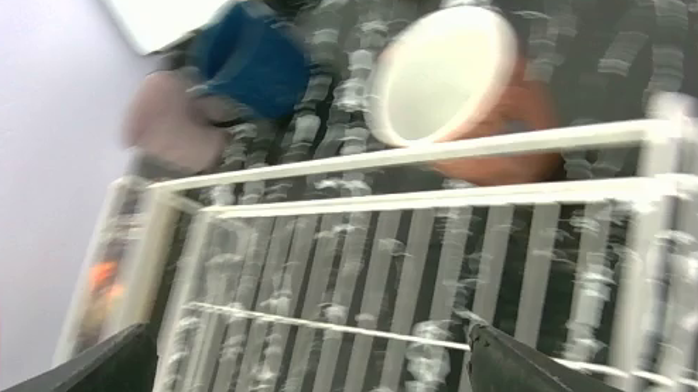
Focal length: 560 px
Query: What's the horizontal direction, as seen in this image, that the dark blue cup should be moved to line up with the gripper?
Result: Right
Query: gripper goes 200 millimetres forward, fingertips short of the dark blue cup? Return a boolean.
Result: True
